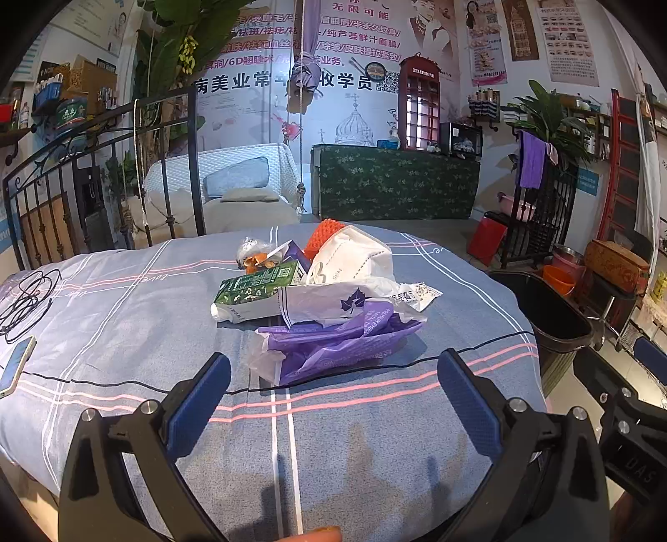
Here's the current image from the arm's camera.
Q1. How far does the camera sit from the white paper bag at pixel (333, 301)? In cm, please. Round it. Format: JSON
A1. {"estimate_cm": 26}

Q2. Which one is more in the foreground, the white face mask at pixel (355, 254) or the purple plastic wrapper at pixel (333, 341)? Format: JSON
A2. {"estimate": "purple plastic wrapper"}

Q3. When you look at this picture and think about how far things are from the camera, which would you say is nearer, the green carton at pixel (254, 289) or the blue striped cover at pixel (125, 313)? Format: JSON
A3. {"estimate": "green carton"}

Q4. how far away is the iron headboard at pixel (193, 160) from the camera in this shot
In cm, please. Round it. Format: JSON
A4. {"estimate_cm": 74}

